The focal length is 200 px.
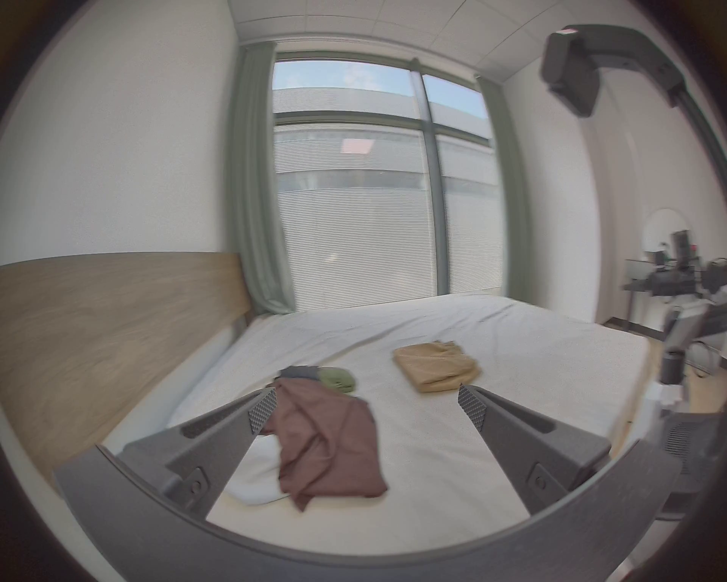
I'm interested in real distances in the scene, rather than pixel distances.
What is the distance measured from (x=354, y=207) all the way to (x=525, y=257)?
5.967ft

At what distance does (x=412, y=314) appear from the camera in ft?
3.99

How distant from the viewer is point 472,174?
1.62 metres

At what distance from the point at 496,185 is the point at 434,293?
1.36 metres

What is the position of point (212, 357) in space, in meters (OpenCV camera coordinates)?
(-0.722, 0.316, 0.771)

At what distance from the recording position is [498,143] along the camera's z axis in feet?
4.86

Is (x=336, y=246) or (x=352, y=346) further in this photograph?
(x=336, y=246)

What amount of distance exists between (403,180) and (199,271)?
1671 millimetres

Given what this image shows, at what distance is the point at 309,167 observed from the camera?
141.3 centimetres

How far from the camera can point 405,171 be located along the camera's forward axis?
1.59 meters

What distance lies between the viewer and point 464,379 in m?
0.53

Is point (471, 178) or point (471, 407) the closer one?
point (471, 407)

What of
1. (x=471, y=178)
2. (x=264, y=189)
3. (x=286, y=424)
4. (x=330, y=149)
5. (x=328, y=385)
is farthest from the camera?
(x=471, y=178)

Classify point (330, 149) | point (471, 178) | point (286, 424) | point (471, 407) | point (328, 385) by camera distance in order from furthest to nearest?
1. point (471, 178)
2. point (330, 149)
3. point (328, 385)
4. point (286, 424)
5. point (471, 407)

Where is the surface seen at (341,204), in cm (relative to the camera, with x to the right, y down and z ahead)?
(-18.0, -70.7, 152.1)

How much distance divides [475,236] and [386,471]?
1957mm

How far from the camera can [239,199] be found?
3.660 ft

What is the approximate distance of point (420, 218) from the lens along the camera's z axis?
1681mm

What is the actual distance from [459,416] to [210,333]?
992mm

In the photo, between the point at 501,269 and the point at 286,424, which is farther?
the point at 501,269

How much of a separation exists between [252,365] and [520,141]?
3079mm

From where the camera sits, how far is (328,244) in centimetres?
154.5

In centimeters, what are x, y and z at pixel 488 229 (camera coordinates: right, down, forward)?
(125.5, -62.4, 171.4)
